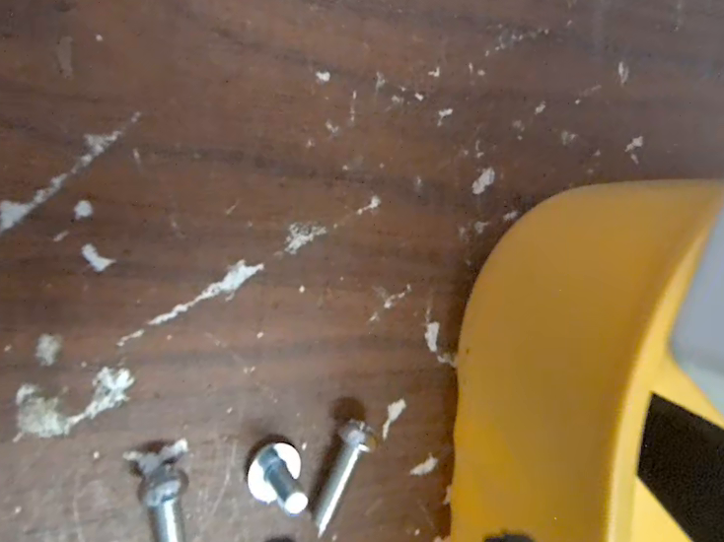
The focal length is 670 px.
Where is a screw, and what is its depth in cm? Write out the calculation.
Pixel: (354, 435)
Opposite edges: (324, 533), (360, 420)
Size in pixels = sqrt((360 - 324)**2 + (533 - 420)**2) = 119 px
Actual size ~ 2.7 cm
Distance = focal length * actual size / size in pixels = 670 * 2.7 / 119 = 15.2 cm
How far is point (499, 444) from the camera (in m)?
0.15
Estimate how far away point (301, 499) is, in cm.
13.6
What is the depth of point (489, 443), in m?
0.15
